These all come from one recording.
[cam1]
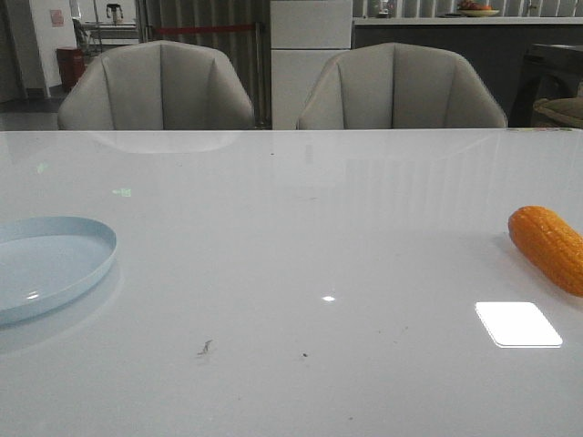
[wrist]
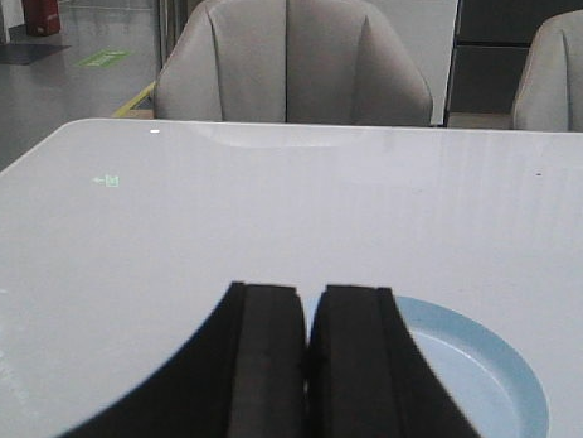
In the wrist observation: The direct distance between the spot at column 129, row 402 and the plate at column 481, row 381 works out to 354 mm.
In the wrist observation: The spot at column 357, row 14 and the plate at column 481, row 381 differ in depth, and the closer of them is the plate at column 481, row 381.
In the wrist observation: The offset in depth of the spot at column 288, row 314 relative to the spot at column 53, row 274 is -408 mm.
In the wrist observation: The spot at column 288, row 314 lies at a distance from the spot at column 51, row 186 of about 634 mm.
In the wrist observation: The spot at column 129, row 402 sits 79 mm from the camera.
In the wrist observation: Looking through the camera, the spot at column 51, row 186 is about 680 mm away.
